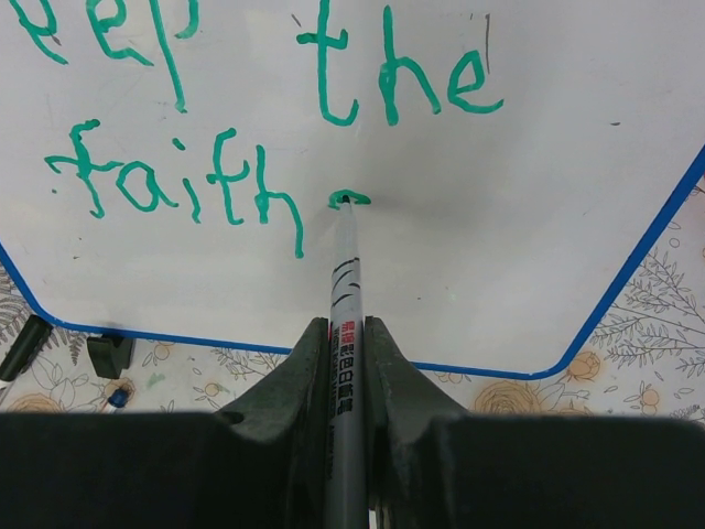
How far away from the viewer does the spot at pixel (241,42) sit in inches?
That's 6.1in.
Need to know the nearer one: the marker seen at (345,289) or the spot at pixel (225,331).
The marker seen at (345,289) is in front.
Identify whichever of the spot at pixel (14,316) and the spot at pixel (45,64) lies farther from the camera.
The farther one is the spot at pixel (14,316).
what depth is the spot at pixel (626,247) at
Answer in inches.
Estimated at 7.9in.
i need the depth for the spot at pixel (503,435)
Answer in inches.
Somewhere near 1.3in.
